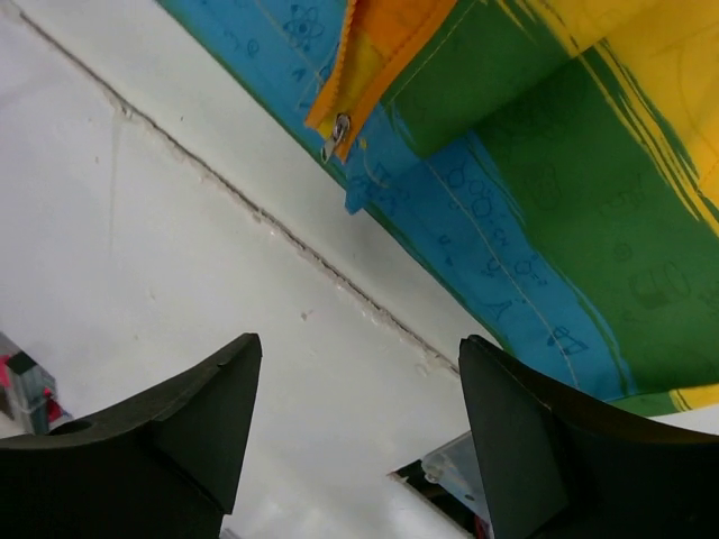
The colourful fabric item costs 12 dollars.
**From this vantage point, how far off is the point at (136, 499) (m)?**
The point at (136, 499) is at a depth of 0.068 m.

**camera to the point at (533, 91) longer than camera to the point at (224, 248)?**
no

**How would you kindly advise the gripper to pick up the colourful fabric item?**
Please pinch a loose fold of the fabric gently and lift it slowly, taking care not to snag the zipper.

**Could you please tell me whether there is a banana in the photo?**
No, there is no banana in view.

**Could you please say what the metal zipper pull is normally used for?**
Opening and closing a zipper.

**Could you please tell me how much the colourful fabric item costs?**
The colourful fabric item costs 12 dollars.

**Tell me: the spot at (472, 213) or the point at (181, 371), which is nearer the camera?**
The spot at (472, 213) and the point at (181, 371) differ in depth, and the closer of them is the spot at (472, 213).

